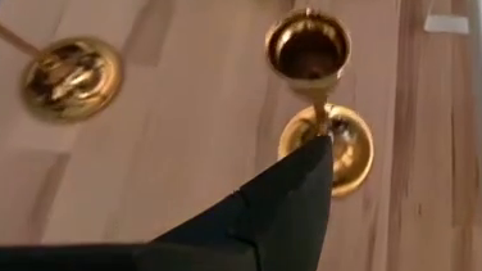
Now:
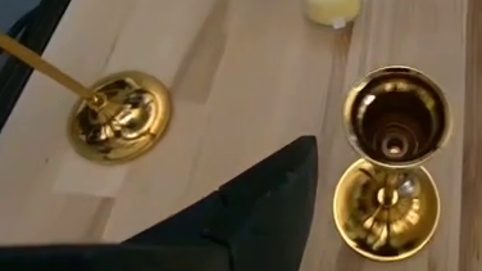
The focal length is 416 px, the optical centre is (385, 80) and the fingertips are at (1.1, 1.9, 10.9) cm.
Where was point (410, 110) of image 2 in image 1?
[325, 49]
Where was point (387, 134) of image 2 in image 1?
[307, 69]
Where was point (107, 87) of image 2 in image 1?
[57, 51]
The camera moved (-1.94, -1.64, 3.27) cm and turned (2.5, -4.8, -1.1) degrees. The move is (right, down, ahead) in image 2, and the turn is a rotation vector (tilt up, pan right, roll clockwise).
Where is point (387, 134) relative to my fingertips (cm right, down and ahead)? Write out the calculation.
Match in image 1: (307, 69)
Lens distortion: small
Without the rotation = (307, 69) rotated by (-2.5, 4.8, 1.1) degrees = (343, 86)
Parallax in y = 86 - 134 = -48 px
Pixels from centre = 86 - 80 = 6 px
Depth = (focal length × move down - pixels from centre × move ahead) / parallax = (416 × (-1.64) - 6 × 3.27) / (-48) = (-682.24 - 19.62) / (-48) = -701.86 / (-48) = 14.6 cm
Right of the camera = (x - centre x) × depth / focal length = (387 - 385) × 14.6 / 416 = 0.1 cm
Down from the camera = (y - centre y) × depth / focal length = (134 - 80) × 14.6 / 416 = 1.9 cm
From the fingertips = (right, down, depth) - fingertips = (0.1, 1.9, 14.6) - (1.1, 1.9, 10.9) = (-1.0, 0.0, 3.7) cm
Between the fingers? no
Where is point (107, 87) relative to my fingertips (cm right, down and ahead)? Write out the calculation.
Match in image 1: (57, 51)
Lens distortion: small
Without the rotation = (57, 51) rotated by (-2.5, 4.8, 1.1) degrees = (111, 65)
Parallax in y = 65 - 87 = -22 px
Pixels from centre = 65 - 80 = -15 px
Depth = (focal length × move down - pixels from centre × move ahead) / parallax = (416 × (-1.64) - (-15) × 3.27) / (-22) = (-682.24 - (-49.05)) / (-22) = -633.19 / (-22) = 28.8 cm
Right of the camera ≈ -19.5 cm
Down from the camera ≈ 0.5 cm
From the fingertips = (right, down, depth) - fingertips = (-19.5, 0.5, 28.8) - (1.1, 1.9, 10.9) = (-20.6, -1.4, 17.9) cm
Between the fingers? no
